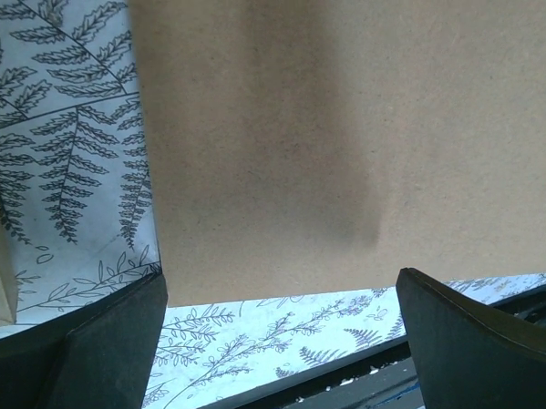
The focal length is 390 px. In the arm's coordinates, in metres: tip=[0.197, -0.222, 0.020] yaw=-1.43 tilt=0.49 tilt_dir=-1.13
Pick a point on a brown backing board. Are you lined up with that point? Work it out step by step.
Brown backing board: pixel (435, 136)
Going straight down, the gripper lands at: (271, 250)
Gap right in the picture ≈ 0.069 m
Gap up in the picture ≈ 0.037 m
Picture right, in the arm's axes = (cos(yaw), sin(yaw)) = (cos(-1.43), sin(-1.43)) = (0.140, -0.990)
Picture up, in the arm's axes = (-sin(yaw), cos(yaw)) = (0.990, 0.140)
Move = gap right × picture right + gap up × picture up = 0.069 × (0.140, -0.990) + 0.037 × (0.990, 0.140) = (0.046, -0.063) m
New position = tip + move = (0.197, -0.222) + (0.046, -0.063) = (0.243, -0.285) m
Length of the move = √(0.046² + (-0.063)²) = 0.078 m
Lined up (within 0.02 m)? 0.078 ≥ 0.02, so no
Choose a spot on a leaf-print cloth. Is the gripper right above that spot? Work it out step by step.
Leaf-print cloth: pixel (43, 49)
Going straight down, the gripper lands at: (271, 250)
Gap right in the picture ≈ -0.052 m
Gap up in the picture ≈ 0.084 m
Picture right, in the arm's axes = (cos(yaw), sin(yaw)) = (cos(-1.43), sin(-1.43)) = (0.140, -0.990)
Picture up, in the arm's axes = (-sin(yaw), cos(yaw)) = (0.990, 0.140)
Move = gap right × picture right + gap up × picture up = -0.052 × (0.140, -0.990) + 0.084 × (0.990, 0.140) = (0.076, 0.063) m
New position = tip + move = (0.197, -0.222) + (0.076, 0.063) = (0.273, -0.159) m
Length of the move = √(0.076² + 0.063²) = 0.099 m
Lined up (within 0.02 m)? 0.099 ≥ 0.02, so no
